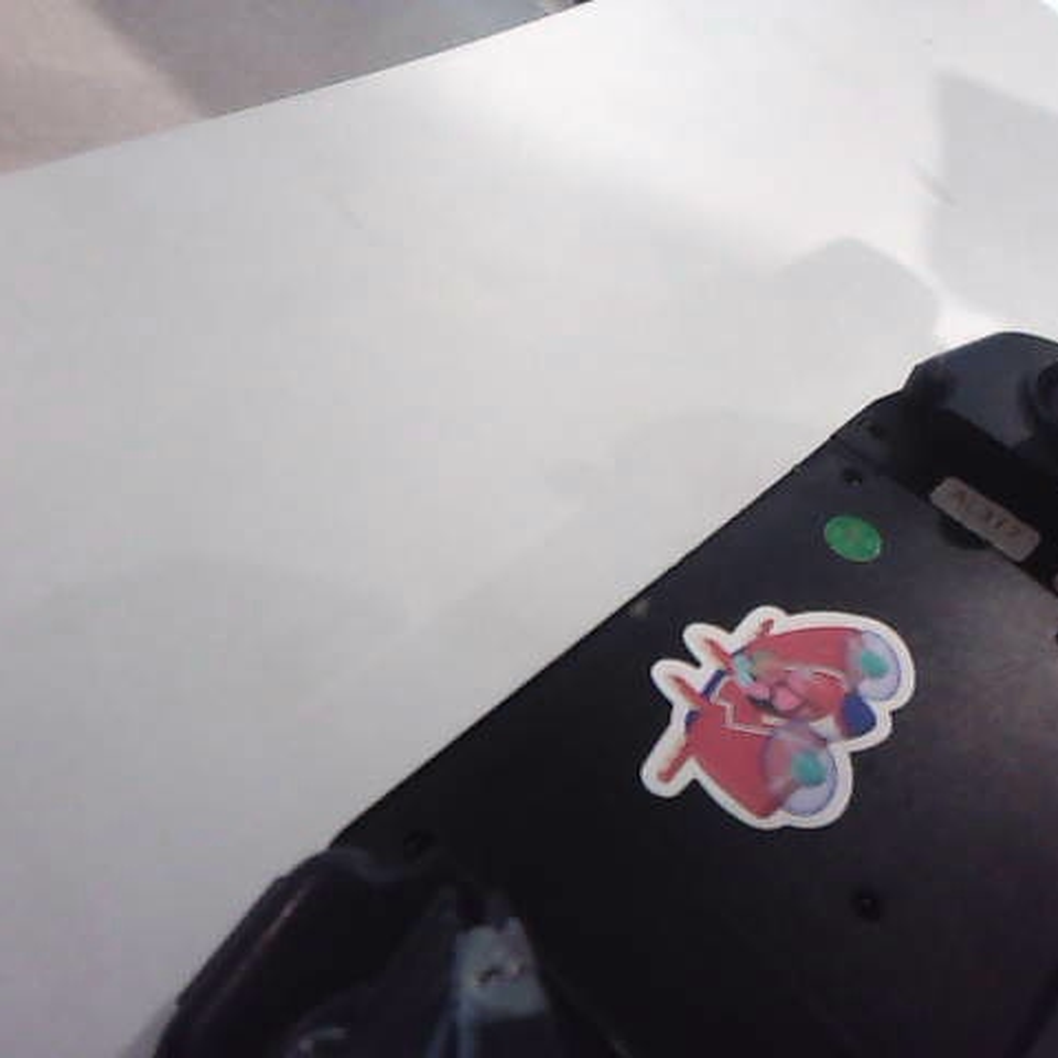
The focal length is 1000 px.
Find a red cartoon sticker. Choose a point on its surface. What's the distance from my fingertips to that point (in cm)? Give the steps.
Where the fingertips would meet: pixel (465, 933), depth ≈ 9.5 cm
Red cartoon sticker: pixel (792, 693), depth ≈ 15.1 cm
Ahead = object depth - fingertip depth = 15.1 - 9.5 = 5.6 cm
Right of the fingertips ≈ 4.4 cm
Down from the fingertips ≈ -1.4 cm
Distance = sqrt(ahead^2 + right^2 + down^2) = sqrt(5.6^2 + 4.4^2 + (-1.4)^2) = 7.3 cm
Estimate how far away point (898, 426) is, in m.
0.19
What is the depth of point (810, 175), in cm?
28.3
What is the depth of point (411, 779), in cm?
13.0
